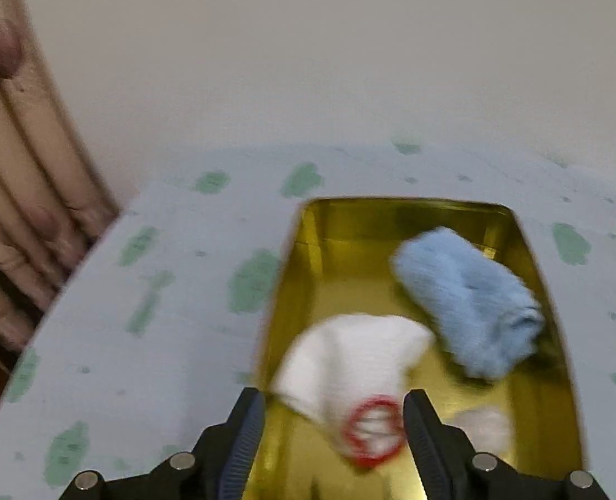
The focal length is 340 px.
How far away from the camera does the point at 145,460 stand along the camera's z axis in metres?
0.17

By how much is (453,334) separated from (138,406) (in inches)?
9.06

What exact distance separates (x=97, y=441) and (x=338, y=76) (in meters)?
0.45

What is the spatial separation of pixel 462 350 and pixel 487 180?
0.801 feet

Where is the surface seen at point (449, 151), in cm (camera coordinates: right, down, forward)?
(17.7, -13.1, 39.9)

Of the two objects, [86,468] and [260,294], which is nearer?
[86,468]

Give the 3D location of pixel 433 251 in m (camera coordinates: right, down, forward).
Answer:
(0.091, -0.001, 0.237)

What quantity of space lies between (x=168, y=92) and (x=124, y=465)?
0.49 metres

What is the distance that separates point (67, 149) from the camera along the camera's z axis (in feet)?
1.78

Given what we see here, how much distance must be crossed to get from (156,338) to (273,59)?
35.2 centimetres

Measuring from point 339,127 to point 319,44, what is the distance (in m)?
0.12

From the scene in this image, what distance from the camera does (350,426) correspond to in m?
0.14

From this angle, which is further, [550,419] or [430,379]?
[430,379]

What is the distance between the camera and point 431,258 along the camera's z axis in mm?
233

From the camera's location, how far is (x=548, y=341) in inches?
6.50

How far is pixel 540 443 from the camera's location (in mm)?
143

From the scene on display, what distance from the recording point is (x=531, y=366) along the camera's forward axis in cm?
18.1

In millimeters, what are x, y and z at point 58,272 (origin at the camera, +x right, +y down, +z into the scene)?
(-530, 24, 582)

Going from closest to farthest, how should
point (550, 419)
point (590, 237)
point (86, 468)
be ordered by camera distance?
1. point (550, 419)
2. point (86, 468)
3. point (590, 237)

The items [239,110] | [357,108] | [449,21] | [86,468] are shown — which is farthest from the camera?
[239,110]

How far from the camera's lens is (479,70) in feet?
1.06

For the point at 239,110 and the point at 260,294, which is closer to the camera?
the point at 260,294

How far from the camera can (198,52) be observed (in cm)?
39.9
